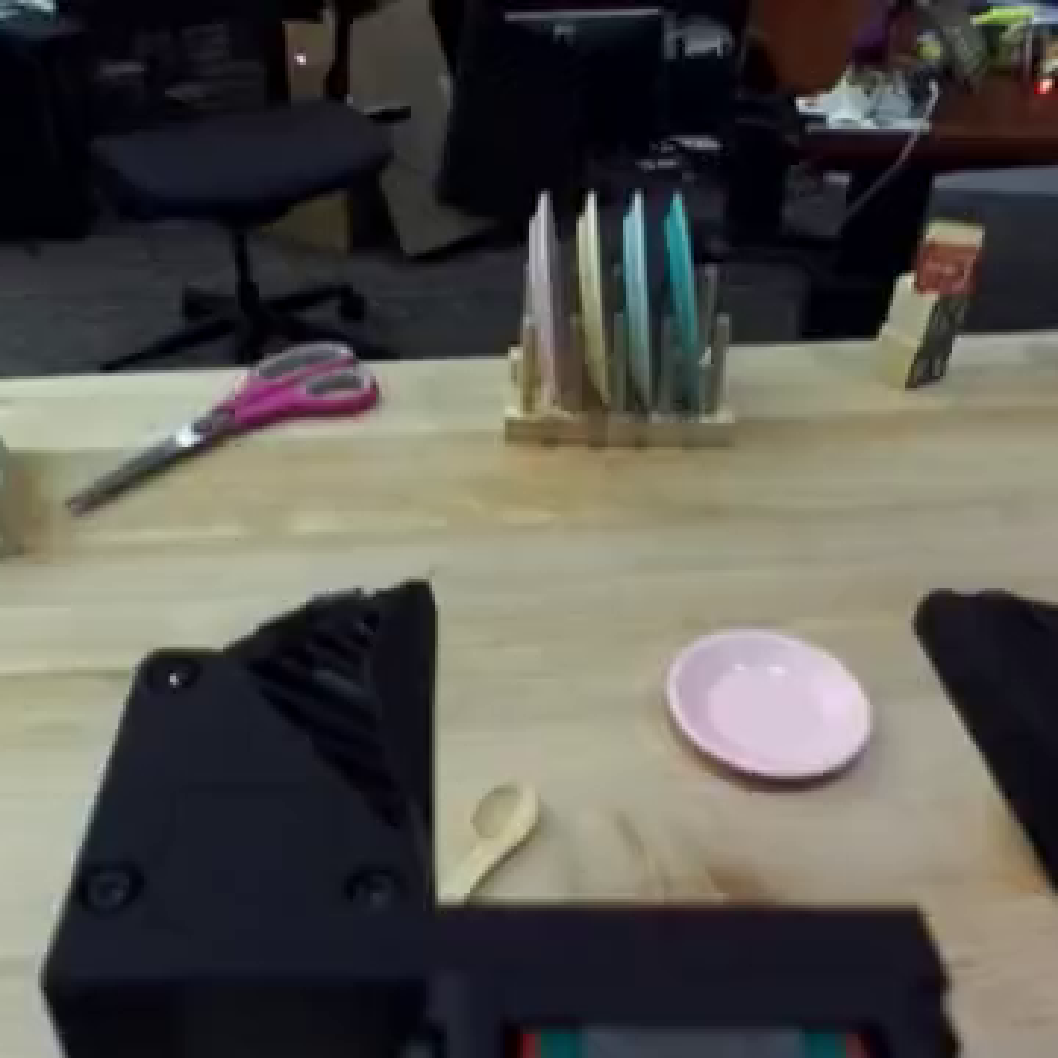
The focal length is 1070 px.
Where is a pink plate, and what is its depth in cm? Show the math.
Pixel: (771, 706)
Opposite edges: (669, 693), (868, 715)
Size in the image = √((868 − 669)² + (715 − 693)²) = 200 px
Physical size ≈ 7.7 cm
Depth = focal length × physical size / size in the image = 1070 × 7.7 / 200 = 41.2 cm
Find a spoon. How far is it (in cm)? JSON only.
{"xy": [509, 806], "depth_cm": 40.5}
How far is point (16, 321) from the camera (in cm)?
267.8
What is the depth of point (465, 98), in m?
2.771
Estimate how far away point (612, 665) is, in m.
0.461
